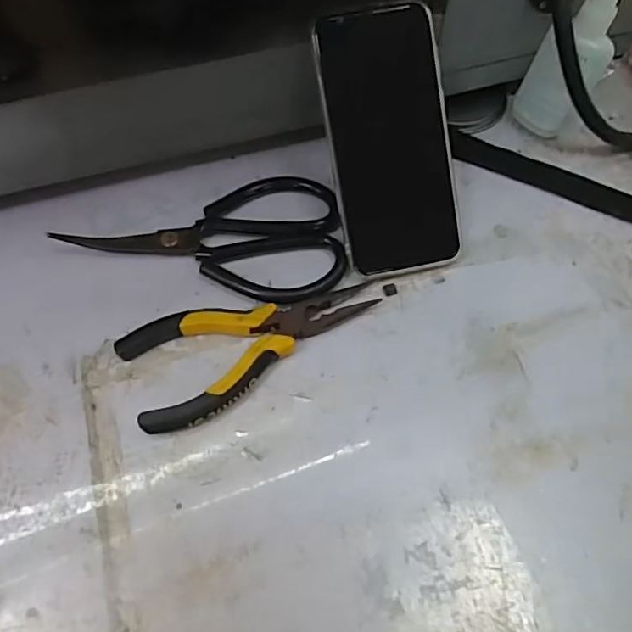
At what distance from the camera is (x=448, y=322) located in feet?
1.135

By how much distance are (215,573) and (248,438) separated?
0.070 metres

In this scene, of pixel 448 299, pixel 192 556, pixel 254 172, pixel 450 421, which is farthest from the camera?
pixel 254 172

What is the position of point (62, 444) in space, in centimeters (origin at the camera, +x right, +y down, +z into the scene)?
(-14.3, 7.2, 31.1)

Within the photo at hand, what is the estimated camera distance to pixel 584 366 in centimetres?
32.9

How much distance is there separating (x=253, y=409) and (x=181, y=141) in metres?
0.193

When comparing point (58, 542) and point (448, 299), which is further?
point (448, 299)

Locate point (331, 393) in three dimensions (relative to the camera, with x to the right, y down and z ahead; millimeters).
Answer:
(9, 45, 325)

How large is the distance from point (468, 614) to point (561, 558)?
56 mm

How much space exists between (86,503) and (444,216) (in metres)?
0.270

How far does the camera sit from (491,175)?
1.315ft

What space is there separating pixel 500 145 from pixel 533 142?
0.025 metres

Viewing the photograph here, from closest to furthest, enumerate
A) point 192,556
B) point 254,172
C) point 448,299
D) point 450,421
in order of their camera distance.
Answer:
point 192,556, point 450,421, point 448,299, point 254,172

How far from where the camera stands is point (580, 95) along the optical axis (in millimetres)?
370

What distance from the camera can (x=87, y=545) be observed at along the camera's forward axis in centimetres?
28.7

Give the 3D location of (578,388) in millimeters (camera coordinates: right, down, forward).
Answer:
(155, 43, 322)

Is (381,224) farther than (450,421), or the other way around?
(381,224)

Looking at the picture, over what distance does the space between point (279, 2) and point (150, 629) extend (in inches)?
14.03

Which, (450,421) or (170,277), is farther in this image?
(170,277)

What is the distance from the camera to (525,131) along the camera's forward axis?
42.0 cm

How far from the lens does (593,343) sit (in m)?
0.337

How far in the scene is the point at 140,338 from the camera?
1.087 ft

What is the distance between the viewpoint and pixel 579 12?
1.154 feet
